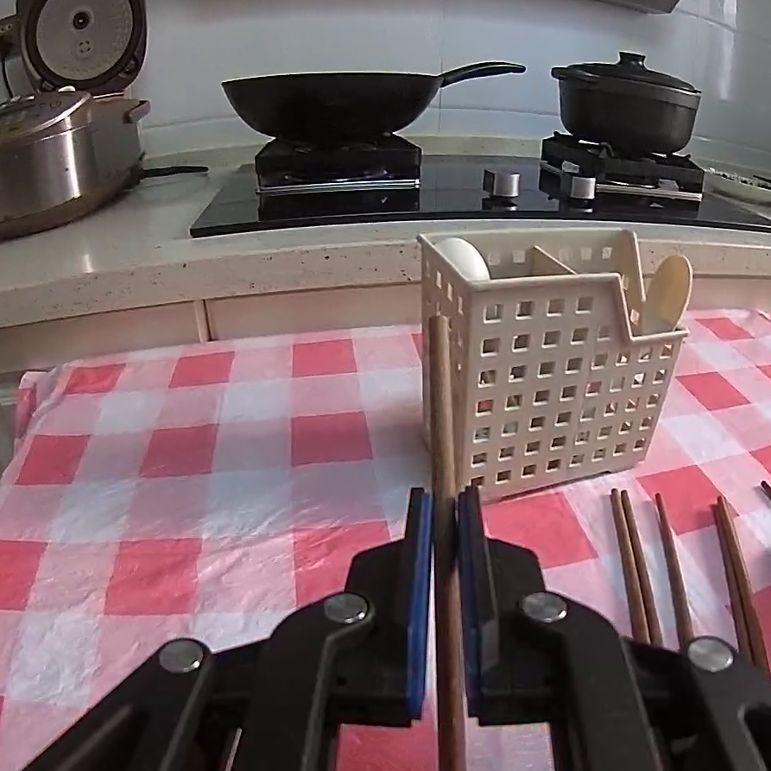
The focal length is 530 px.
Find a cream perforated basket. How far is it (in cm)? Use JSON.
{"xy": [559, 393], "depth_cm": 29.4}
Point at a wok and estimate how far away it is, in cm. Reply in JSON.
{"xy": [325, 108], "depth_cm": 58.4}
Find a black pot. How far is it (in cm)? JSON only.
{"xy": [631, 108], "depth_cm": 67.5}
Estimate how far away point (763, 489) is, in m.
0.333
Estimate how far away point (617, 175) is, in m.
0.729
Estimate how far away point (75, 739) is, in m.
0.042
